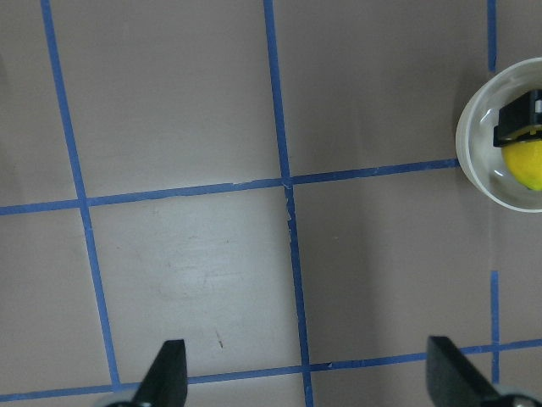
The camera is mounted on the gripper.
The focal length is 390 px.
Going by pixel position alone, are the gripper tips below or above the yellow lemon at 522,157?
Below

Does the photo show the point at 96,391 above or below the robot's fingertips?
Below

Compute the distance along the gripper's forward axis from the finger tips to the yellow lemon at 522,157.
0.243 m

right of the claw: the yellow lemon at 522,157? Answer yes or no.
Yes

